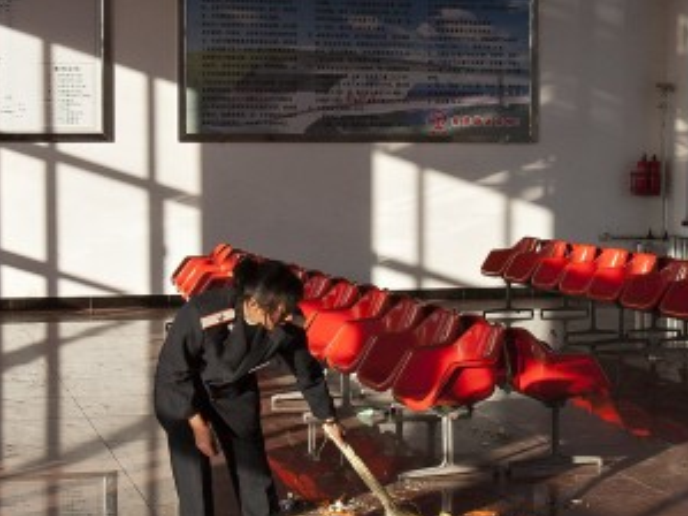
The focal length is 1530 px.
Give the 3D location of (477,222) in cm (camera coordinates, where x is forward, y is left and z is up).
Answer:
(1467, -127, 34)

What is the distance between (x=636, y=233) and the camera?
597 inches

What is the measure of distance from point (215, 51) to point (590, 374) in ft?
25.3

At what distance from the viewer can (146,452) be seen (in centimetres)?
724

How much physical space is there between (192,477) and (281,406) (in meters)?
3.62

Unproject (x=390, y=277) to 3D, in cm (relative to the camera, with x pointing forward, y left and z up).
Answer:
(1447, -43, -18)

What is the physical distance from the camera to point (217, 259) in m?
10.9

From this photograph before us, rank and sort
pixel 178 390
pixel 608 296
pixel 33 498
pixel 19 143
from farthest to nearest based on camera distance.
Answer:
pixel 19 143 → pixel 608 296 → pixel 33 498 → pixel 178 390

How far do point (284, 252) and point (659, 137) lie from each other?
13.0 ft

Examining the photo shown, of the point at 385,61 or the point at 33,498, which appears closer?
the point at 33,498

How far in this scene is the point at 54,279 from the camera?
44.2 ft

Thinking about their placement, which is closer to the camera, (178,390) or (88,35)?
(178,390)

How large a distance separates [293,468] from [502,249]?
22.1 ft

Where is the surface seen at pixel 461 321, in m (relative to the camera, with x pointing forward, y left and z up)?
(7.09, -0.54, -0.29)

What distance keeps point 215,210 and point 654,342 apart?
4.53 metres

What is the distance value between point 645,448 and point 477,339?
123cm

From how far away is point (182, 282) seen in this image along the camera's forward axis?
11095 millimetres

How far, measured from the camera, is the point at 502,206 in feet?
48.4

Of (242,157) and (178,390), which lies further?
(242,157)

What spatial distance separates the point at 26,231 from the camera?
1338cm

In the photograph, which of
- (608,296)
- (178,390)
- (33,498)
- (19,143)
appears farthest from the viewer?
(19,143)

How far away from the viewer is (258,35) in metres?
13.9

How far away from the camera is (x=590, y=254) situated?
11.8 m
